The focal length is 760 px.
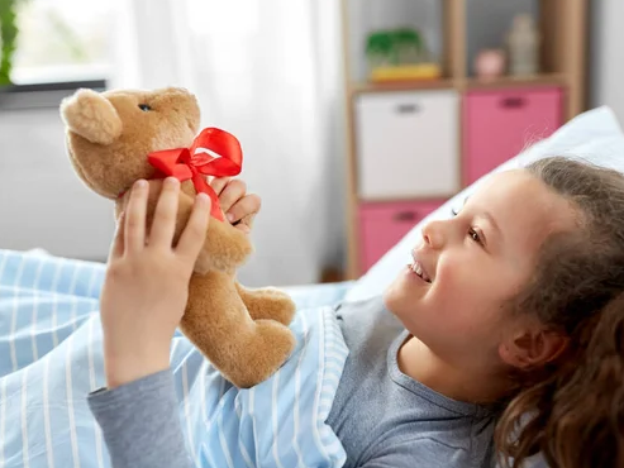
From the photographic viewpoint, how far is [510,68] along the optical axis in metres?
2.49

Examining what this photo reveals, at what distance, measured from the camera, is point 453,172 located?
235cm

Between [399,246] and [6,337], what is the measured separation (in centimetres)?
63

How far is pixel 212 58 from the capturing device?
2.42 m

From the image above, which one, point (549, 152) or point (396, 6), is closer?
point (549, 152)

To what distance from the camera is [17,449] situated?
2.81 feet

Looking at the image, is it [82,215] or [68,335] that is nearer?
[68,335]

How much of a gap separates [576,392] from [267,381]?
0.33 metres

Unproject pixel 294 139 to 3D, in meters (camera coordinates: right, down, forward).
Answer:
(-0.06, -0.31, 2.51)

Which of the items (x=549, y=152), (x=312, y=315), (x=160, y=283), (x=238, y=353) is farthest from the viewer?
(x=549, y=152)

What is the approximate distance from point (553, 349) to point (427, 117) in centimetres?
157

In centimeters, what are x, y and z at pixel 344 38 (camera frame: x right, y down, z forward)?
(10, -59, 228)

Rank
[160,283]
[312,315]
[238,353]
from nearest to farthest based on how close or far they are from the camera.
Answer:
[160,283] < [238,353] < [312,315]

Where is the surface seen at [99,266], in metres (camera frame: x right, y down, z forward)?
(-0.34, 0.05, 1.22)

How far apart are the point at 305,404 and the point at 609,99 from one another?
1.85 m

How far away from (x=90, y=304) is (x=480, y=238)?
0.59 meters

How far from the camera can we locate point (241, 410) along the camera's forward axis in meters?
0.85

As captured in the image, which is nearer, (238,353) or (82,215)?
(238,353)

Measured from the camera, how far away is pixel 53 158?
106 inches

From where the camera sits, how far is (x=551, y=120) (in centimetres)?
231

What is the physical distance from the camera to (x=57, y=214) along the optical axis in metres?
2.73

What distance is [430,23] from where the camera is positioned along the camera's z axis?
8.81 ft

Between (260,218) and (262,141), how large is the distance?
0.26 meters
